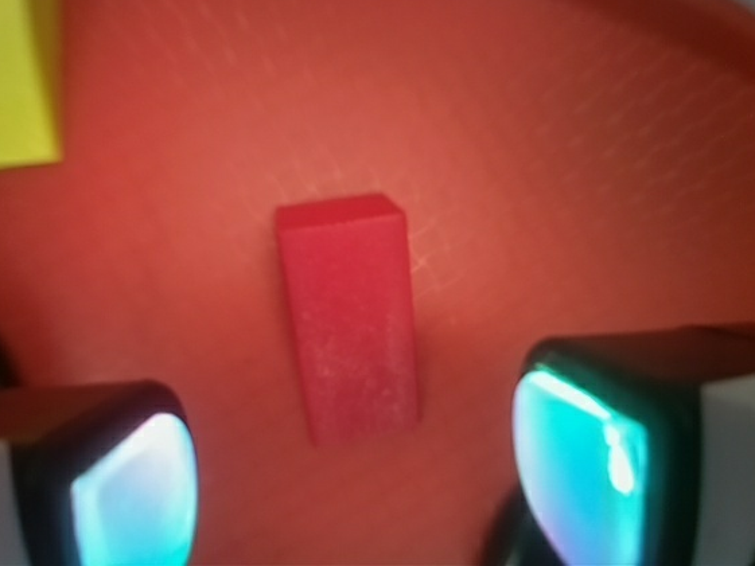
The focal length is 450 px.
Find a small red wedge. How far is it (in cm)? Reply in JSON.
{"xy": [347, 317], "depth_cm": 11.0}
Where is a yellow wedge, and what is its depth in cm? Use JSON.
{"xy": [3, 47], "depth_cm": 10.6}
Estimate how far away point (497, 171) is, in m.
0.13
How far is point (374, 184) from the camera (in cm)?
12.6
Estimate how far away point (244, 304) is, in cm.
12.0
